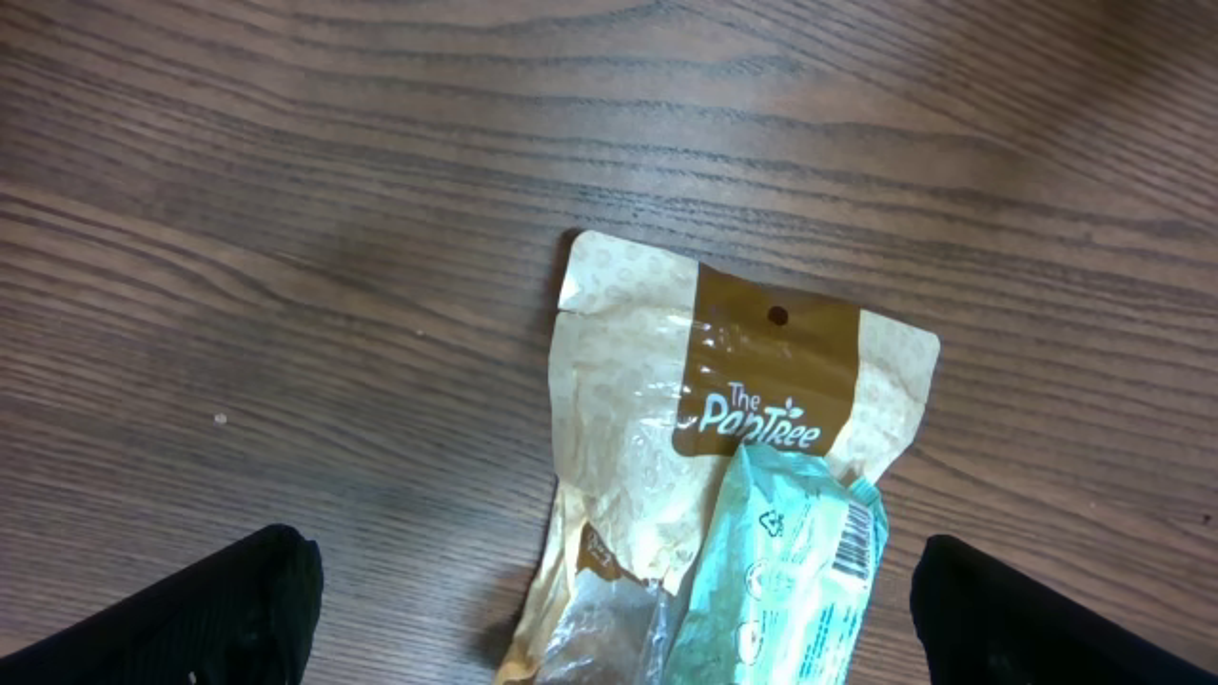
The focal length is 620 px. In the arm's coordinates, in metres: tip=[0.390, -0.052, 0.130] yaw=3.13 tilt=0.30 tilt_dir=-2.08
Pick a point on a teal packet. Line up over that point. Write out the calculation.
Teal packet: pixel (788, 562)
Going straight down, the gripper lands at: (559, 385)
Error right in the picture ≈ 0.072 m
Error up in the picture ≈ -0.056 m
Picture right, in the arm's axes = (cos(yaw), sin(yaw)) = (cos(3.13), sin(3.13)) = (-1.000, 0.012)
Picture up, in the arm's axes = (-sin(yaw), cos(yaw)) = (-0.012, -1.000)
Move = error right × picture right + error up × picture up = 0.072 × (-1.000, 0.012) + (-0.056) × (-0.012, -1.000) = (-0.071, 0.057) m
New position = tip + move = (0.390, -0.052) + (-0.071, 0.057) = (0.319, 0.005) m
Distance to move = √((-0.071)² + 0.057²) = 0.091 m
Lined up already (within 0.02 m)? 0.091 ≥ 0.02, so no
